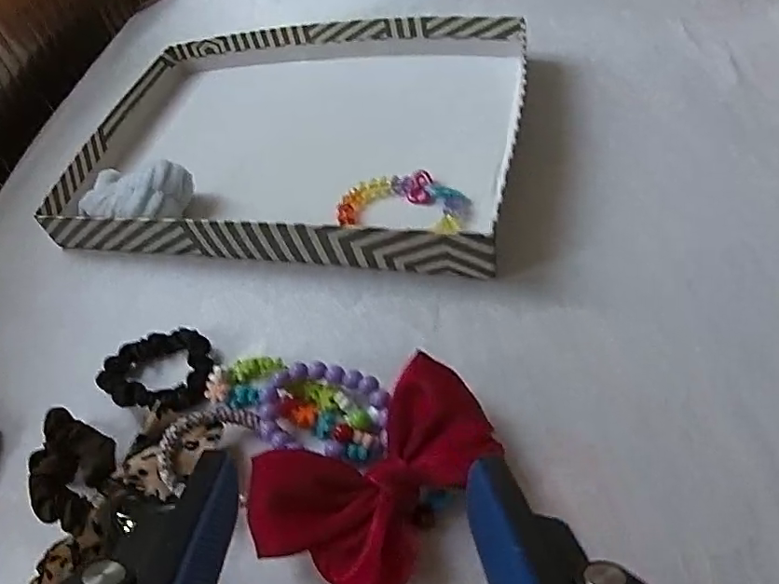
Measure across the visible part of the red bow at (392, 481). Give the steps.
Physical span: about 10.4 cm
Endpoints: (277, 556), (487, 420)
Apparent span = sqrt((487 - 277)^2 + (556 - 420)^2) = 250 px
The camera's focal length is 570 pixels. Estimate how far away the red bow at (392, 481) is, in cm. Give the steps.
Distance from the camera = focal length * physical span / apparent span = 570 * 10.4 / 250 = 23.7 cm
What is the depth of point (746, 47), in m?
0.348
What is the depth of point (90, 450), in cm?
26.0
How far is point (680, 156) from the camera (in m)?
0.309
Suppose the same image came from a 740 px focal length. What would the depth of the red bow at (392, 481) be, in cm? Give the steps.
Distance from the camera = focal length * physical span / apparent span = 740 * 10.4 / 250 = 30.8 cm
